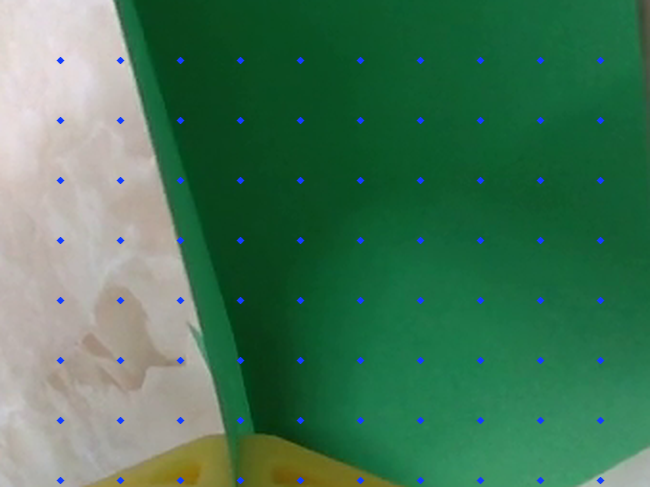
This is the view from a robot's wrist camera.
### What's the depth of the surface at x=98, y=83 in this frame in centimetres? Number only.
16.2

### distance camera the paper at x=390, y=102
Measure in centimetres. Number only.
10.8

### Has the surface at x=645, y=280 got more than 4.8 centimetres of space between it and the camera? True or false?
True

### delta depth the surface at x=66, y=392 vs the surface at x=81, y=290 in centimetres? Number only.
3.3

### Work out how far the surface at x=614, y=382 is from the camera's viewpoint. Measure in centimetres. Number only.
11.3

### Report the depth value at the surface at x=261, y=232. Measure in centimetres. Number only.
12.9

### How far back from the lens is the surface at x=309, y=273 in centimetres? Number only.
12.7

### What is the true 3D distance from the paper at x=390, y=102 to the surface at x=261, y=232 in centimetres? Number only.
3.4

